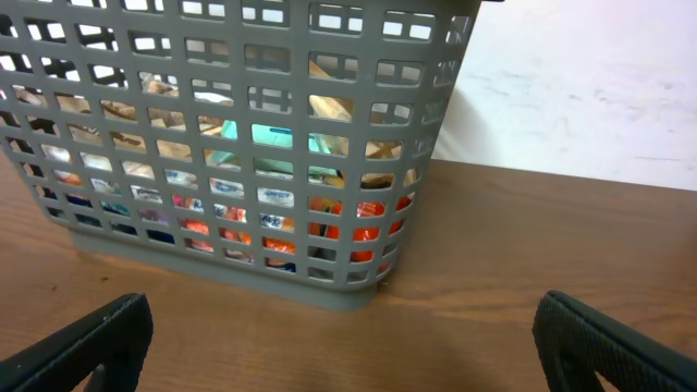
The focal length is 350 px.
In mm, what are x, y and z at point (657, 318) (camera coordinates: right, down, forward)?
(297, 118, 333)

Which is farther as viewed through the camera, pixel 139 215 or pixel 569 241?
pixel 569 241

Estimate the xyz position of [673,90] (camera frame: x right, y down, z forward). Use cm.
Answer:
(48.6, -15.3, 51.9)

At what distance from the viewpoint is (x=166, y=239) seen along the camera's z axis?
0.311 m

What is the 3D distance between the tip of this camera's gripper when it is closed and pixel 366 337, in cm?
21.1

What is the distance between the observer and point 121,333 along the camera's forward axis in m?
0.065

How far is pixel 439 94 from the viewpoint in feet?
0.659

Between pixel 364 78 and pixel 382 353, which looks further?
pixel 382 353

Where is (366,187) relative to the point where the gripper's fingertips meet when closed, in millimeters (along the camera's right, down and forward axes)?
(14, -39, 132)

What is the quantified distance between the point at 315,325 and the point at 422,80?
0.692 feet

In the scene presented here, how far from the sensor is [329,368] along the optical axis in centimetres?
26.2

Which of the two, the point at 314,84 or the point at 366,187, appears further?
the point at 366,187

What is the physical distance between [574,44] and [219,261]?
55.5cm

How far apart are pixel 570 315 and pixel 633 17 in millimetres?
596

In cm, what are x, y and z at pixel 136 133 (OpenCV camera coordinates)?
(-13.9, -4.1, 23.4)

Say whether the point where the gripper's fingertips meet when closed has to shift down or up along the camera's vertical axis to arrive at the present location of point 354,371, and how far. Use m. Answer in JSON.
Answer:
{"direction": "down", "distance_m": 0.097}

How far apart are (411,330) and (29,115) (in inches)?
13.11

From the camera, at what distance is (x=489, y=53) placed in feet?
1.726

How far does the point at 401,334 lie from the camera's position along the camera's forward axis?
11.55 inches

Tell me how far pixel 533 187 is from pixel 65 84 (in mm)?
579

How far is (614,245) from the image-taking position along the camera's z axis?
433 mm

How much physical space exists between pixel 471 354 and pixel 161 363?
10.36 inches

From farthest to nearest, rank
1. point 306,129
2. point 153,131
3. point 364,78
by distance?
point 153,131
point 306,129
point 364,78

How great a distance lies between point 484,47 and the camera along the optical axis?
52.2 cm

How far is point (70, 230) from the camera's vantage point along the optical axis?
0.336 metres

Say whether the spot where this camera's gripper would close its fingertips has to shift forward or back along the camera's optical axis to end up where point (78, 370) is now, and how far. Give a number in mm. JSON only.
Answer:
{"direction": "back", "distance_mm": 41}

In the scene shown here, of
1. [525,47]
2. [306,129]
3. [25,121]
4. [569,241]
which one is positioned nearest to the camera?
[306,129]
